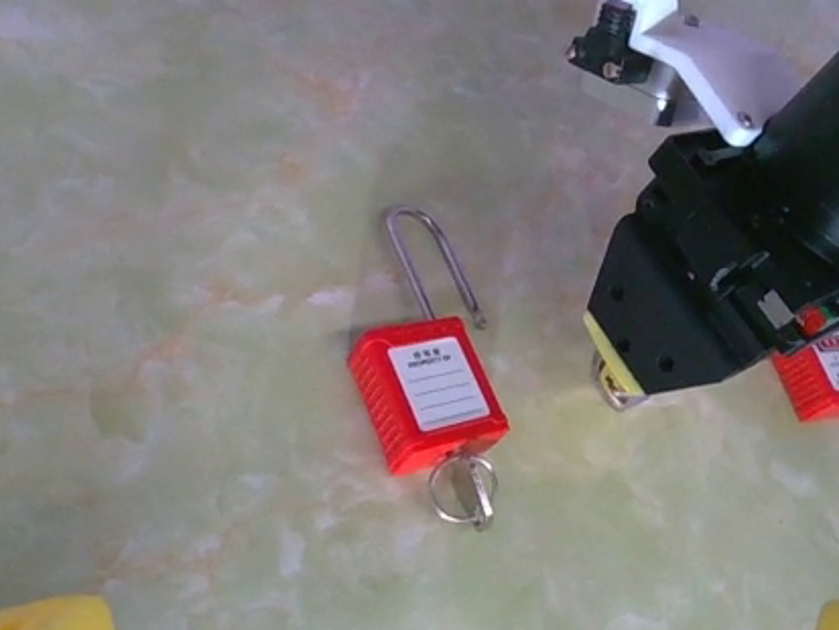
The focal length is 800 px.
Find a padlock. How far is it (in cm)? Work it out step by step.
Pixel: (437, 415)
Endpoints: (358, 385), (479, 358)
Apparent span = sqrt((479 - 358)^2 + (385 - 358)^2) = 124 px
Real span ≈ 4.2 cm
Distance = focal length * real span / apparent span = 800 * 4.2 / 124 = 27.1 cm
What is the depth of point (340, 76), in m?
0.34
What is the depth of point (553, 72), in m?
0.41
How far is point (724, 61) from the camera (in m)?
0.25
